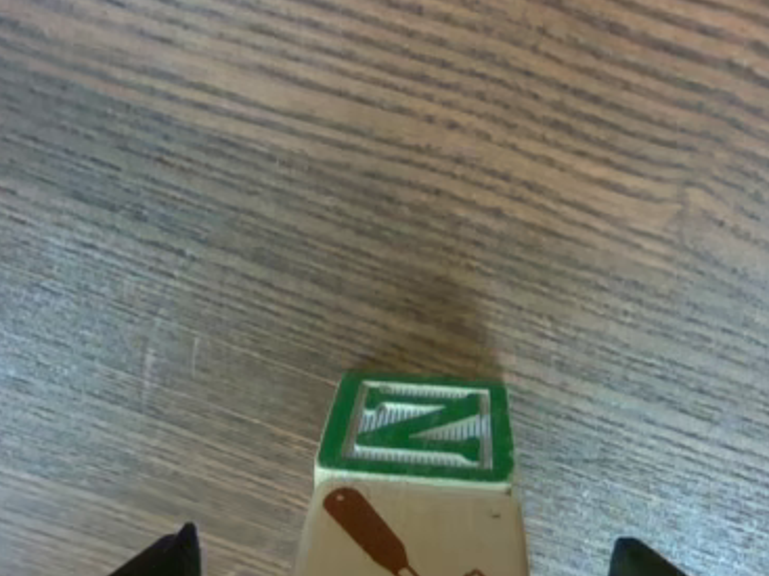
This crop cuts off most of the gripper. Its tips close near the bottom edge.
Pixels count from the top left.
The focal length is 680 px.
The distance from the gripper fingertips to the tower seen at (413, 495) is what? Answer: 0.012 metres
